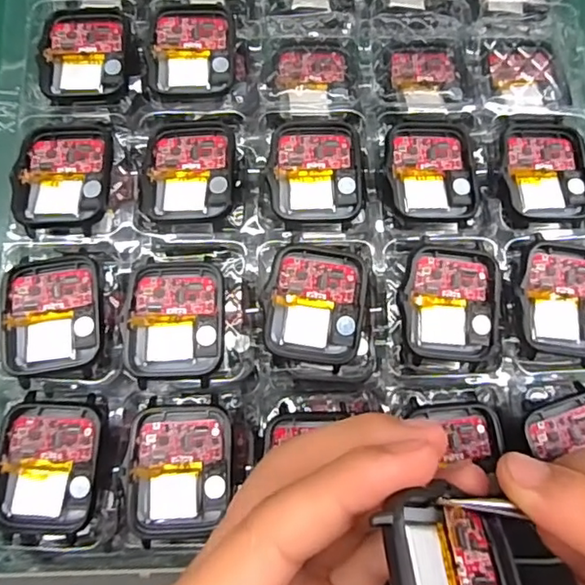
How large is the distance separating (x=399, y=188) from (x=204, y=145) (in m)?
0.08

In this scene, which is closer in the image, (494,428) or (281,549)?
(281,549)

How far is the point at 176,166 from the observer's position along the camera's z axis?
224 mm

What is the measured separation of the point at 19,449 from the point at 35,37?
0.553 ft

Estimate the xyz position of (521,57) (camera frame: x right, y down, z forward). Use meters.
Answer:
(0.104, -0.107, 0.235)

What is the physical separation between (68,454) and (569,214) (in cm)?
22.0

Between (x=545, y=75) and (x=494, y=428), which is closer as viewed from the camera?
(x=494, y=428)

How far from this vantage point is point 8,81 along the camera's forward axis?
22.2 centimetres

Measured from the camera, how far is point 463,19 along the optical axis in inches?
9.39

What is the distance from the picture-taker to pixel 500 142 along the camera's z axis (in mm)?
227

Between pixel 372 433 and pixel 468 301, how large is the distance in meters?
0.08

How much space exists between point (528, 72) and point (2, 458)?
265mm

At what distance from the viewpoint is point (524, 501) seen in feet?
0.51

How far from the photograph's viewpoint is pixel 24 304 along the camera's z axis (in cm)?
21.4

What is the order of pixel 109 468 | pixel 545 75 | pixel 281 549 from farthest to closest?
pixel 545 75 > pixel 109 468 > pixel 281 549

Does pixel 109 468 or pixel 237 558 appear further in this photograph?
pixel 109 468

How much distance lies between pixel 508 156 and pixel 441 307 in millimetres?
73

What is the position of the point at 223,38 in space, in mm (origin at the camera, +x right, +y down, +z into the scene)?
(-30, -113, 229)

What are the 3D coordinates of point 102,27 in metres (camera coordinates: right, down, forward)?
(-0.085, -0.118, 0.230)

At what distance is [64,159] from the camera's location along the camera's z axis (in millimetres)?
221

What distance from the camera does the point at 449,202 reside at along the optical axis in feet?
0.74

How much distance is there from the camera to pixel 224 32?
0.23 metres

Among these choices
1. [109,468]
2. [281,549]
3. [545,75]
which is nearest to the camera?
[281,549]
